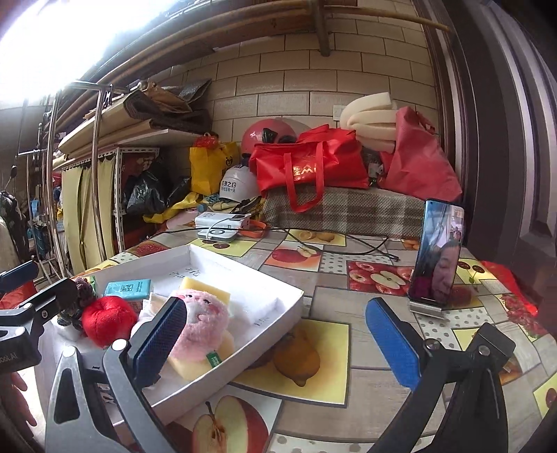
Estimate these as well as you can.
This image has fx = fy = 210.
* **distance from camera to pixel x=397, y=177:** 610 millimeters
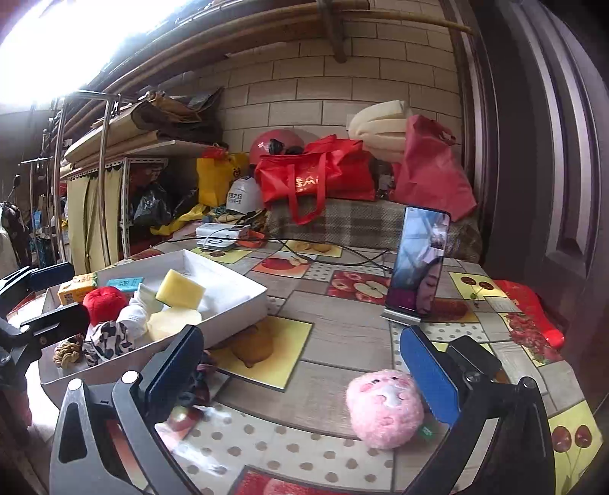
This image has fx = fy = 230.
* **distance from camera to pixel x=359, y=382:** 164 millimeters
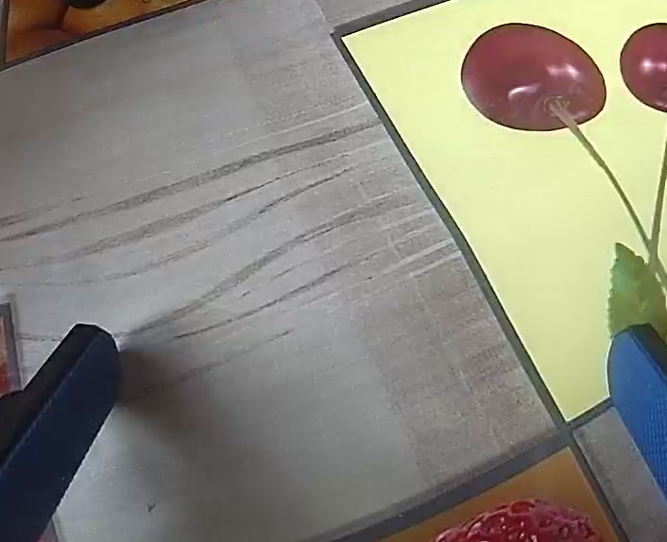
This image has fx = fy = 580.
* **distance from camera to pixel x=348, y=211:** 131 millimeters
